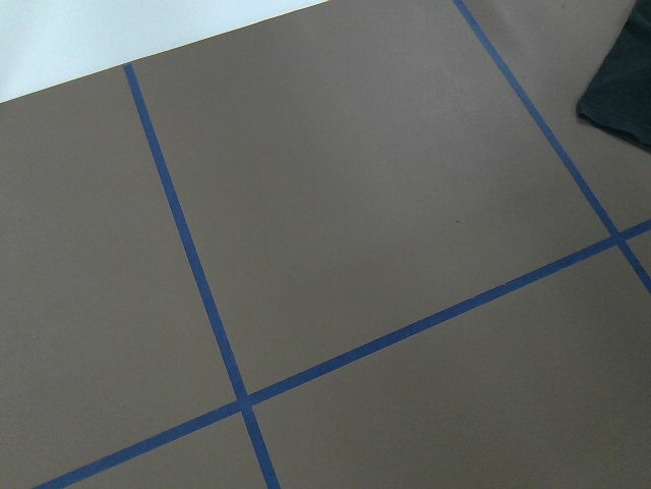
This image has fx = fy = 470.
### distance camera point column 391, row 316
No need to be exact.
45 cm.

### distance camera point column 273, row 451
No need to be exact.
41 cm.

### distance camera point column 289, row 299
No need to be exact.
45 cm.

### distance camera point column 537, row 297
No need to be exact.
46 cm.

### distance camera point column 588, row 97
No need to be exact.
54 cm.

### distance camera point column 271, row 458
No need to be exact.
41 cm.

